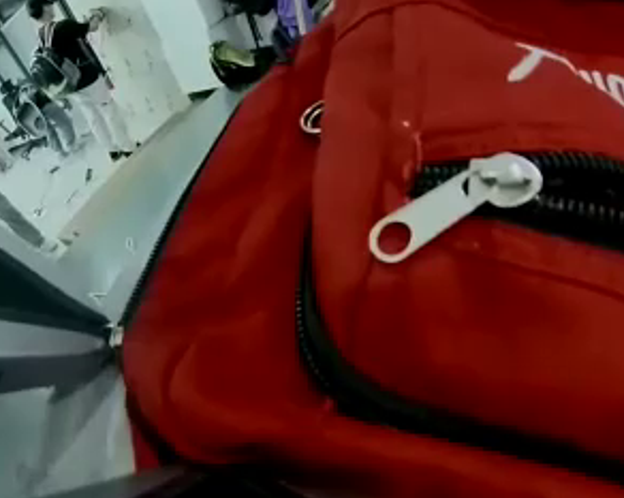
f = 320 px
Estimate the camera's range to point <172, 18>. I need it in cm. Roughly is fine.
It's roughly 218 centimeters from the lens.
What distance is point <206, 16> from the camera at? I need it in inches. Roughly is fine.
It's 86 inches away.
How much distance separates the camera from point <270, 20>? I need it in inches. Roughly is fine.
83 inches.
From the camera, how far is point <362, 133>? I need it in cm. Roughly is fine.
About 13 centimeters.
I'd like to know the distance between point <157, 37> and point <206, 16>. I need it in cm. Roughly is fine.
approx 51 centimeters
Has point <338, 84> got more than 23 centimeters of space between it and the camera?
No.
